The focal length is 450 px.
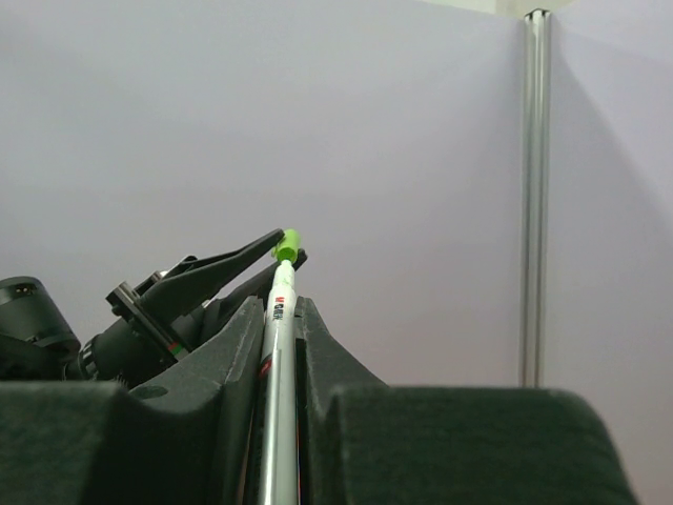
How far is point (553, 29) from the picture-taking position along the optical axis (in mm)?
851

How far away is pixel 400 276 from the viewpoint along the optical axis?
77.9 centimetres

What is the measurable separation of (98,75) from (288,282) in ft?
1.987

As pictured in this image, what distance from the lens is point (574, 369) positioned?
31.46 inches

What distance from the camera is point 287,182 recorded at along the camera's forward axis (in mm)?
705

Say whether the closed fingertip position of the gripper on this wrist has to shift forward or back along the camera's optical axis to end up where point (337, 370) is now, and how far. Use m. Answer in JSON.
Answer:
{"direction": "back", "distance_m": 0.060}

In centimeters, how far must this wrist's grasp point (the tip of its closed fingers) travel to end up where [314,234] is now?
57.6

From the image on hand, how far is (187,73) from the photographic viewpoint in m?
0.648

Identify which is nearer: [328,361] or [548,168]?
[328,361]

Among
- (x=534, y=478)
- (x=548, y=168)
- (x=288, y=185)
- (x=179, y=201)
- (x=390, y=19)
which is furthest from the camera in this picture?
(x=548, y=168)

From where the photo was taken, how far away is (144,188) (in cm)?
62.9

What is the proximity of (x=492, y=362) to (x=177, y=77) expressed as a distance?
28.47 inches

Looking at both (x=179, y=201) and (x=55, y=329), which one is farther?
(x=179, y=201)

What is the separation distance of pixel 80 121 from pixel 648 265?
2.740ft

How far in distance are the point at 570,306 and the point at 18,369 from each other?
2.649 ft

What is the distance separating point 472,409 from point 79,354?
31.1cm

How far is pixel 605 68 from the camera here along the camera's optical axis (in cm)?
75.4

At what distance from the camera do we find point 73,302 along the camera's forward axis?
0.597 meters

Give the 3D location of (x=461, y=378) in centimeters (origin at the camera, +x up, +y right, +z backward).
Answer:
(-22.4, 22.0, -82.8)

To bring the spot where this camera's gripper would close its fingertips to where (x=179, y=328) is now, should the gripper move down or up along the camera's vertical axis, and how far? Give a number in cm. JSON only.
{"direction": "down", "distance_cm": 2.4}

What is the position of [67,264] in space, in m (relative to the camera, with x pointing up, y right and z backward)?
(-0.017, -0.372, -0.594)

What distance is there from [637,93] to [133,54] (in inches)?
29.34

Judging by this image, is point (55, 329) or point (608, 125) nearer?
point (55, 329)

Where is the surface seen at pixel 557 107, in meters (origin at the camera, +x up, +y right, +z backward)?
(0.259, 0.393, -0.838)

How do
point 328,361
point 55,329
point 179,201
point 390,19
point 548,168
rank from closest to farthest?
point 328,361 → point 55,329 → point 179,201 → point 390,19 → point 548,168

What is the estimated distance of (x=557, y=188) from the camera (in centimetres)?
83.5

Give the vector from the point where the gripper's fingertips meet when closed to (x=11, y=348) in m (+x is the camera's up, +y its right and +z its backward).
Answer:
(-0.040, -0.178, -0.107)
